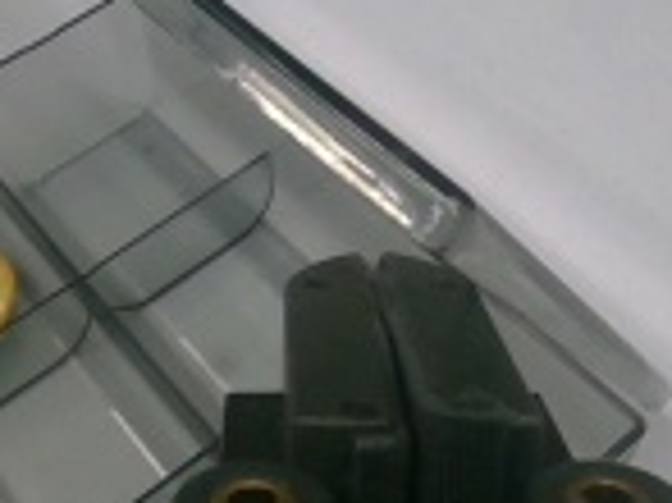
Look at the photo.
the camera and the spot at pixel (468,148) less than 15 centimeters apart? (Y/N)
N.

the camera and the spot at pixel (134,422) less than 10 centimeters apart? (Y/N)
N.

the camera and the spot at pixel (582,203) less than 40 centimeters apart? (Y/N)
Y.

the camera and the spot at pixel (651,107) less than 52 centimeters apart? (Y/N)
Y.

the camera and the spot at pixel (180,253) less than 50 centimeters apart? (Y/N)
Y.

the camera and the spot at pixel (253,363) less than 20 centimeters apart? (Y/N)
N.

